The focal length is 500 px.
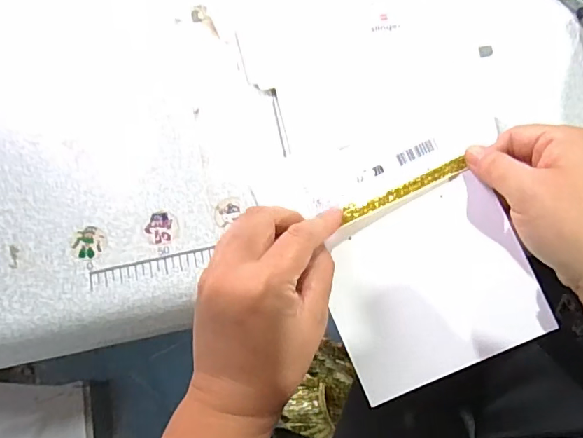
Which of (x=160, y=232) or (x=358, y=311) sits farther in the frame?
(x=160, y=232)

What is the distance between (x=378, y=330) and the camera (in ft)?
1.039

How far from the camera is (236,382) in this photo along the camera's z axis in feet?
0.885

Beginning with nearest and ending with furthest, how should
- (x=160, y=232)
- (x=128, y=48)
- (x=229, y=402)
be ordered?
(x=229, y=402) < (x=160, y=232) < (x=128, y=48)

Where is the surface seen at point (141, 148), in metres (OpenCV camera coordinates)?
(-0.104, -0.048, 0.377)

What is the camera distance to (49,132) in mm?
387

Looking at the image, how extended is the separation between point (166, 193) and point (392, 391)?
0.206 metres

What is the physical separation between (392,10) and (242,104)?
133 mm

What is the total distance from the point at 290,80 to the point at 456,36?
0.423ft

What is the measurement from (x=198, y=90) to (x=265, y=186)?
0.093m

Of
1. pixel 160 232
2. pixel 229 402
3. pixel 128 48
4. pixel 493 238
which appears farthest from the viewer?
pixel 128 48

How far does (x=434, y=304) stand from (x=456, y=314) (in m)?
0.016

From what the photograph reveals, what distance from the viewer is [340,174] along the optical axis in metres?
0.343

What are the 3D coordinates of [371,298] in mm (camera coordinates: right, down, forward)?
(54, 54, 321)

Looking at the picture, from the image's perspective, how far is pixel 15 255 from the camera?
0.360 meters

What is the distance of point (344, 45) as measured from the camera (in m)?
0.380

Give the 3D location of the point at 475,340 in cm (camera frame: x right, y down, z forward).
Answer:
(11.9, 7.8, 30.2)

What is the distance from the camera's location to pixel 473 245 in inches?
12.22

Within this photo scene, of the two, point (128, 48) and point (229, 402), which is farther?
point (128, 48)

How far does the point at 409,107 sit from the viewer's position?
35.3 centimetres

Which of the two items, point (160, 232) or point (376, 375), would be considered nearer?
point (376, 375)

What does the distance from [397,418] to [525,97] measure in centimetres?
29.2

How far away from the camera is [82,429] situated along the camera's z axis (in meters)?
0.931
